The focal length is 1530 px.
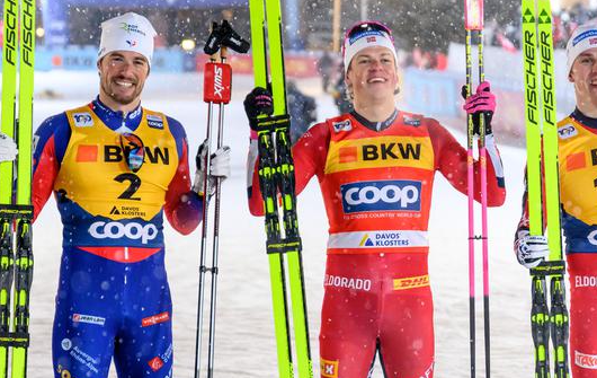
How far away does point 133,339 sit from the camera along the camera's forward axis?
544cm

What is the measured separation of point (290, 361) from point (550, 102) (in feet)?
4.22

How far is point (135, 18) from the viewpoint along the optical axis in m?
5.56

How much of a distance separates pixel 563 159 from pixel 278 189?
1.03 meters

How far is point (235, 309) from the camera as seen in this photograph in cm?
1228

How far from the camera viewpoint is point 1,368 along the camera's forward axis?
207 inches

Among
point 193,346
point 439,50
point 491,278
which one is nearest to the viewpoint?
point 193,346

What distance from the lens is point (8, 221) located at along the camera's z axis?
528 cm

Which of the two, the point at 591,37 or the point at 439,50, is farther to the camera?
the point at 439,50

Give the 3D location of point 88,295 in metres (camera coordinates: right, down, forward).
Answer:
(-0.72, 0.37, 5.37)

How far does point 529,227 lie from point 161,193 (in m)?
1.33

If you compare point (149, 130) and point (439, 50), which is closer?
point (149, 130)

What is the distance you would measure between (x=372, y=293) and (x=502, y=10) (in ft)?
175

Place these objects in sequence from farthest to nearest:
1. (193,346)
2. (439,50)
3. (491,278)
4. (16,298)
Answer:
(439,50) > (491,278) > (193,346) > (16,298)

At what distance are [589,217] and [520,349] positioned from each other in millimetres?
5300

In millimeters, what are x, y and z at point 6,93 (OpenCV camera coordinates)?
(-984, -321, 5316)

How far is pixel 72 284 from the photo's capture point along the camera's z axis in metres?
5.41

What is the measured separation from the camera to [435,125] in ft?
18.5

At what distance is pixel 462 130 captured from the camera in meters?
31.6

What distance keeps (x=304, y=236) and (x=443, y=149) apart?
10378 millimetres

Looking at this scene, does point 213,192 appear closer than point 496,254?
Yes

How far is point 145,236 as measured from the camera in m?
5.47

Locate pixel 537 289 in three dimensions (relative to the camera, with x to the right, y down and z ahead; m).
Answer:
(0.79, 0.33, 5.02)
